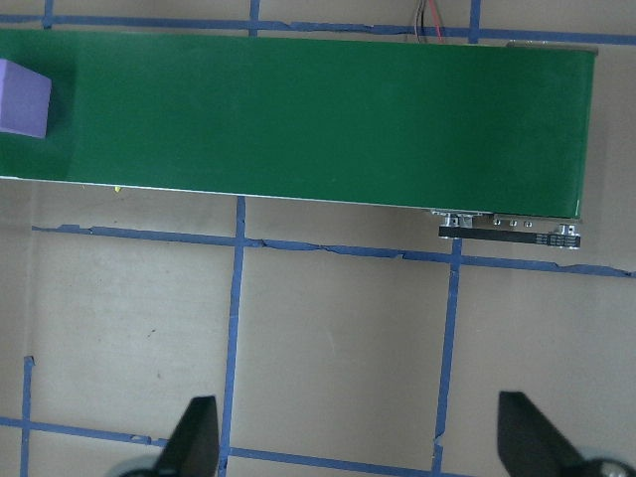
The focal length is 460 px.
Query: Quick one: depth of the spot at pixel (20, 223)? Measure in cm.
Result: 54.5 centimetres
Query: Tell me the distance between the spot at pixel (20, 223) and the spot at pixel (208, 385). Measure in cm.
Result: 29.6 centimetres
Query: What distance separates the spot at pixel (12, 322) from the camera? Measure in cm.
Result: 55.1 centimetres
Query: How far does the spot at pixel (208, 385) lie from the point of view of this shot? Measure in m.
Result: 0.531 metres
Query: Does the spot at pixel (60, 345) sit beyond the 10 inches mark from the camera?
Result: yes
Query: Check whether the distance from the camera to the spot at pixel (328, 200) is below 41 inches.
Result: yes
